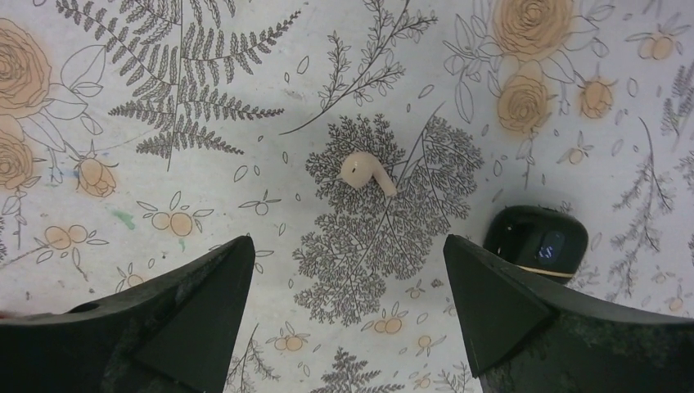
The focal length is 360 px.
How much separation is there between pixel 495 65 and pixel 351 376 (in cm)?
19.6

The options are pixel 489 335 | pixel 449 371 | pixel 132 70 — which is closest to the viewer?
pixel 489 335

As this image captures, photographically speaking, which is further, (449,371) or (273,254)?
(449,371)

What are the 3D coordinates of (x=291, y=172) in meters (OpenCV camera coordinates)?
(-0.029, -0.014, 0.177)

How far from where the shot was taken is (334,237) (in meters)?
0.190

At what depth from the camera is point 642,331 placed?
0.159 feet

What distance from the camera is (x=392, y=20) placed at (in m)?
0.159

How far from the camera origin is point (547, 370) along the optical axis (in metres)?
0.072

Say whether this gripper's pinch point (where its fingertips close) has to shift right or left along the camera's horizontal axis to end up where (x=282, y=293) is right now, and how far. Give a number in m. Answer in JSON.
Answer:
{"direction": "left", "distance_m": 0.037}

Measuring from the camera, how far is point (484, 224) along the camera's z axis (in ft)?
0.646

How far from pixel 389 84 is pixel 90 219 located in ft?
0.530

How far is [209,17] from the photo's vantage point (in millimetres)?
152

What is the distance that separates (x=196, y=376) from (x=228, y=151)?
0.105m

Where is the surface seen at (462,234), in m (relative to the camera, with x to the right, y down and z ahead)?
(0.063, 0.019, 0.197)

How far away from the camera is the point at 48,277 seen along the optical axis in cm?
18.2

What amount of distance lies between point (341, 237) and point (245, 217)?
51 millimetres

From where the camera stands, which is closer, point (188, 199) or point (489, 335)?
point (489, 335)

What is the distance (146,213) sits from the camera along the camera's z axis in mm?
176

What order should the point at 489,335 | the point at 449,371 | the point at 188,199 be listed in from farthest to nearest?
1. the point at 449,371
2. the point at 188,199
3. the point at 489,335

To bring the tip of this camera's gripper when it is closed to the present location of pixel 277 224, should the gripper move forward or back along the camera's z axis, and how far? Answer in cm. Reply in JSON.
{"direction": "forward", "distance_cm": 3.6}

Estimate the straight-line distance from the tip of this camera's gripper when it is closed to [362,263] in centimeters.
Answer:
5.1

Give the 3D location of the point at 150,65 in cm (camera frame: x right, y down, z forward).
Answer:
(-8.9, -6.0, 15.5)

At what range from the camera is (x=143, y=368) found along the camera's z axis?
0.071 m

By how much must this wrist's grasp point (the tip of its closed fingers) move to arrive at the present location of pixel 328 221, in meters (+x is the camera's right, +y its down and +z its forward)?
(-0.011, -0.007, 0.038)

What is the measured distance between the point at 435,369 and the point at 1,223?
0.825 feet

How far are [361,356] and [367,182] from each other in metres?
0.111
